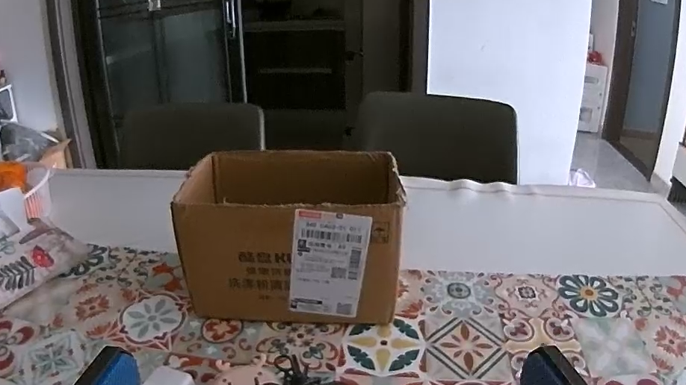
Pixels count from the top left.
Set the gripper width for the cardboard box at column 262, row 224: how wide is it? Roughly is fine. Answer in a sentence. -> The width of the cardboard box at column 262, row 224 is 0.23 m.
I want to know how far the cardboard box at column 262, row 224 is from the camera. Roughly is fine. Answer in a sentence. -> The picture puts the cardboard box at column 262, row 224 at a depth of 0.45 m.
